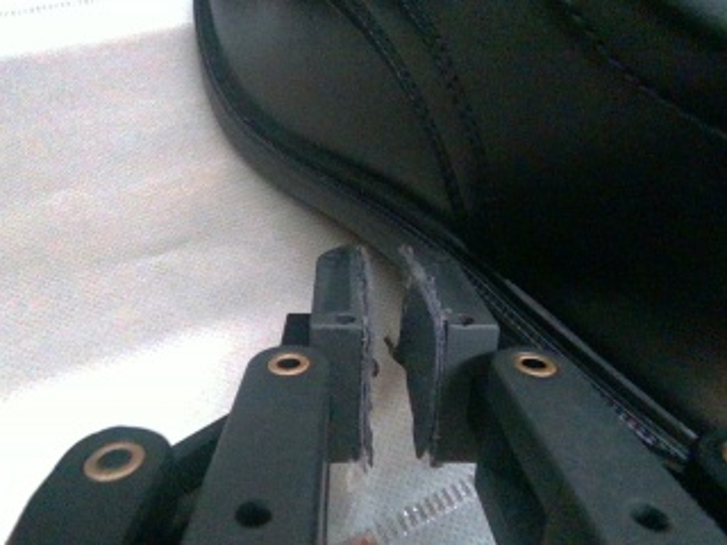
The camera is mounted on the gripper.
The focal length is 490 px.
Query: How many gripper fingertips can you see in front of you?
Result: Two
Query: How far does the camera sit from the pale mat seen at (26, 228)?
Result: ~13.4 centimeters
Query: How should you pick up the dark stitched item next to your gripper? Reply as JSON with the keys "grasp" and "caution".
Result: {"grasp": "back away, open the jaws and close them gently over an exposed edge of the item", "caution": "avoid scraping the smooth surface or stitching with the rough fingertip pads"}
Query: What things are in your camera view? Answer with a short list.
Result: Black gripper jaws, a black shoe, a pale cloth-like surface
